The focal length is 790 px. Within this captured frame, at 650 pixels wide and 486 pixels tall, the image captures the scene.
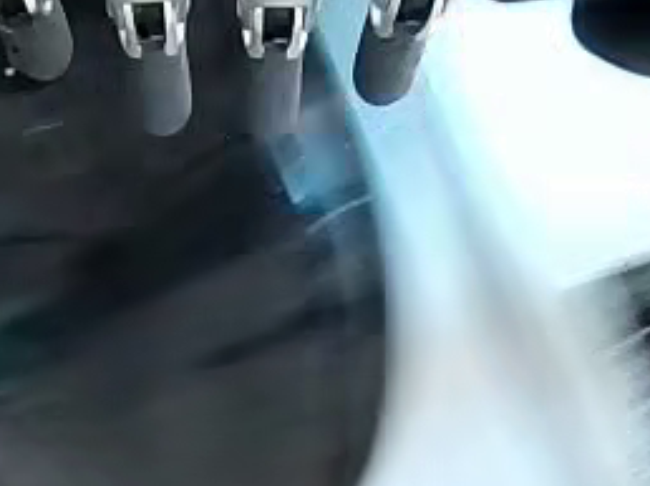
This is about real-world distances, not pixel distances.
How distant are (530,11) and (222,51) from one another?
9.0 centimetres

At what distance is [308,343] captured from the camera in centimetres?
31.2

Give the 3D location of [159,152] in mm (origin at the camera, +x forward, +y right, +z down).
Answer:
(264, -57, -31)

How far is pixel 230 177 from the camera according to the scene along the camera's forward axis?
0.916ft

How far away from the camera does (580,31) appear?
0.338 ft

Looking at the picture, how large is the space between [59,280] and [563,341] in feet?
0.618

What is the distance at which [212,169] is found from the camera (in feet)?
0.910

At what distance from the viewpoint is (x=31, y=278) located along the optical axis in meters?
0.296

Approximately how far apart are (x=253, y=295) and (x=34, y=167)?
9.4 centimetres

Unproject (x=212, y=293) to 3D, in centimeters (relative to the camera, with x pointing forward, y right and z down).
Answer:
(29.8, -4.4, 2.0)

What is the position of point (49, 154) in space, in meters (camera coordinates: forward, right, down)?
(0.271, -0.098, -0.031)

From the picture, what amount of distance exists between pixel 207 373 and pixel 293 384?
3.6 cm

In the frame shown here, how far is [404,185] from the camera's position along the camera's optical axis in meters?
0.275

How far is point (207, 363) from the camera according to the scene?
1.049 ft

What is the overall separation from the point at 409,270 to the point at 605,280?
6.5 cm

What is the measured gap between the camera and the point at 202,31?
227 mm

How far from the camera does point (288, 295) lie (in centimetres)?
30.1
